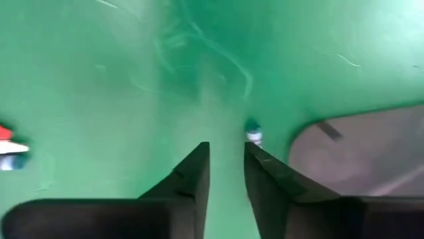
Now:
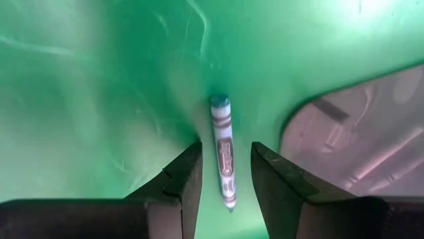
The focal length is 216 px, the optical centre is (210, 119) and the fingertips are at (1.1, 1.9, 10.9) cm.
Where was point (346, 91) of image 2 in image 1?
[347, 118]
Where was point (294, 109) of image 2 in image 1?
[301, 127]
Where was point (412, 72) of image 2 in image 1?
[408, 110]
